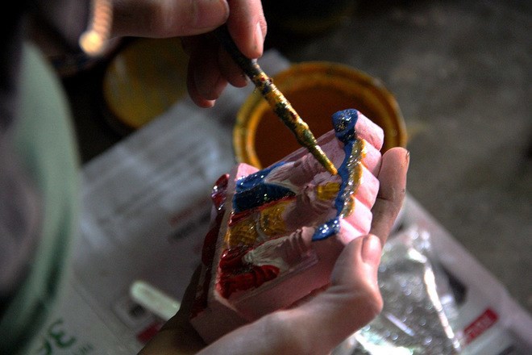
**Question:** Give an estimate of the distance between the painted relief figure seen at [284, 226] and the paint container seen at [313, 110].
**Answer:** From the painted relief figure seen at [284, 226] to the paint container seen at [313, 110] it is 0.128 meters.

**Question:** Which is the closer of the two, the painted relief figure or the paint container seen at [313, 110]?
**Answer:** Measured from the camera, the closer of the painted relief figure and the paint container seen at [313, 110] is the painted relief figure.

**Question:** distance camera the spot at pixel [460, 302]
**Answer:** Looking through the camera, the spot at pixel [460, 302] is about 0.458 meters away.

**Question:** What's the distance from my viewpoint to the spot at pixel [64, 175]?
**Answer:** The distance from the camera to the spot at pixel [64, 175] comes out to 0.281 meters.

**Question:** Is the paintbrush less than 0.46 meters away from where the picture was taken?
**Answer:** Yep

